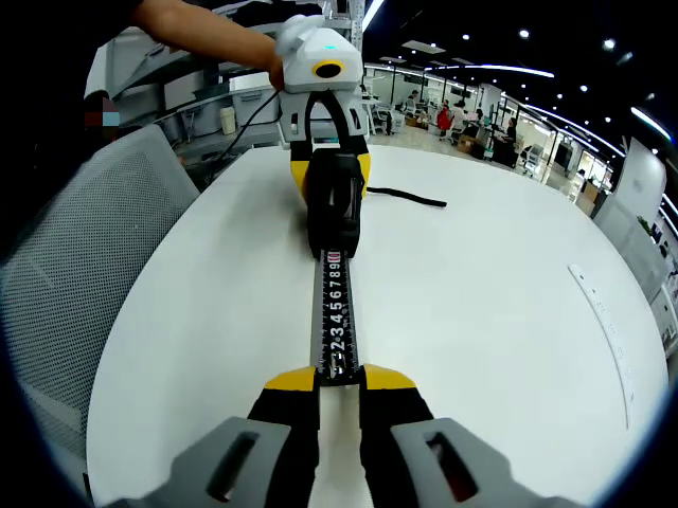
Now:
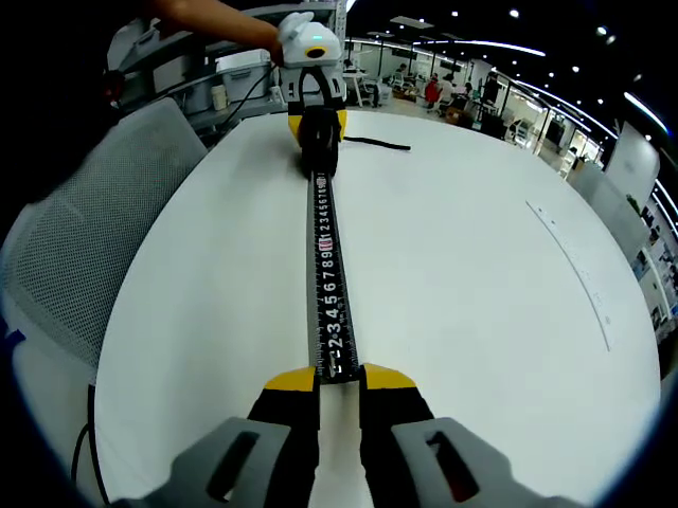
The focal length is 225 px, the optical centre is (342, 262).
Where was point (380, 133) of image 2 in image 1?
[406, 178]
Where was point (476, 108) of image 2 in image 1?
[487, 135]
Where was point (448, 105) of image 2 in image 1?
[460, 133]
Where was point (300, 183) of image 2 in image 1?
[307, 263]
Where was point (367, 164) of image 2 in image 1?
[395, 229]
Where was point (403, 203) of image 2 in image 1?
[445, 300]
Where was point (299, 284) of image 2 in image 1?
hidden
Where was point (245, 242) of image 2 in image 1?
[230, 366]
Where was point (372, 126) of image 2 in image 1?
[395, 167]
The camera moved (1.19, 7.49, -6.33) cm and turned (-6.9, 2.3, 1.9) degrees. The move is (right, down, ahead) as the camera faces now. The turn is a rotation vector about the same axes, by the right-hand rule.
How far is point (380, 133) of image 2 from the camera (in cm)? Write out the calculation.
Same point in image 1: (406, 178)
Lens distortion: too large to triangulate
Depth by eye ≈ 40.7 cm
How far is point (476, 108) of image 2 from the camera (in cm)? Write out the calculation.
Same point in image 1: (487, 135)
Lens distortion: too large to triangulate
Depth by eye ≈ 313.3 cm
